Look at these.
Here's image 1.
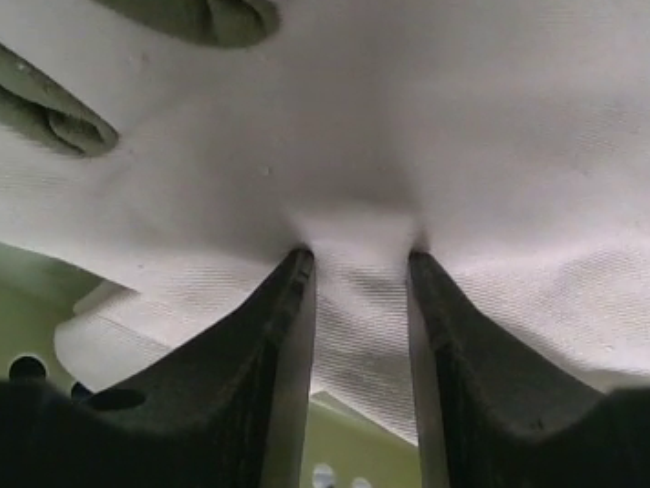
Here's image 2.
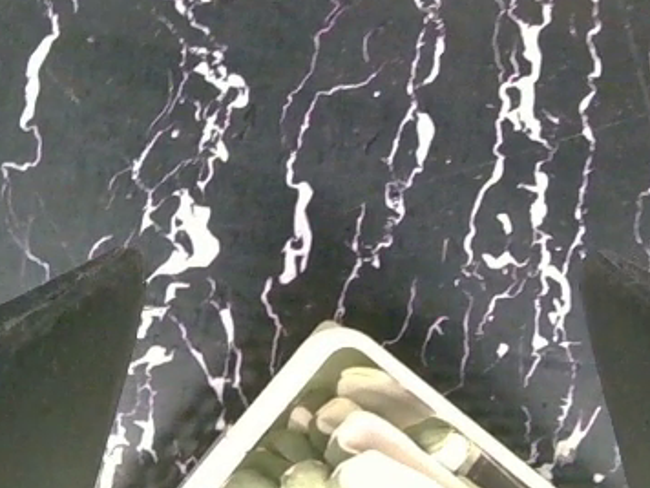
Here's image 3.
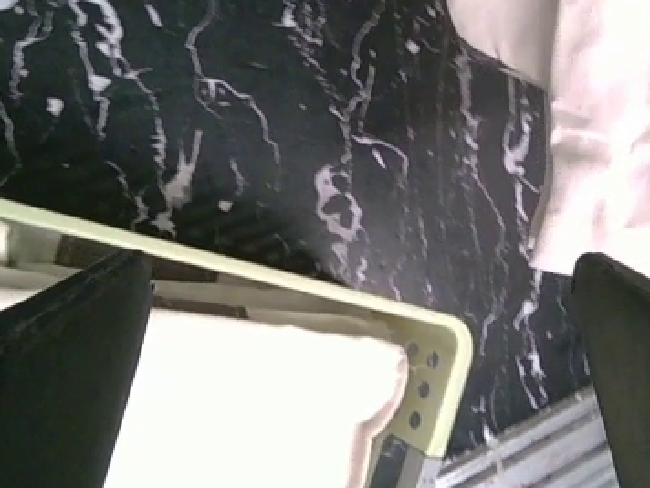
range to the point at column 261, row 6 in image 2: 0.36 m
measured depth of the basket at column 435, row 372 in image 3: 0.34 m
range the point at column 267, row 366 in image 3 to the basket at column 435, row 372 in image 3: 0.08 m
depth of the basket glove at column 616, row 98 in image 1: 0.10 m
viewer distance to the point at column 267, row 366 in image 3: 0.31 m
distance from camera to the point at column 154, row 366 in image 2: 0.37 m
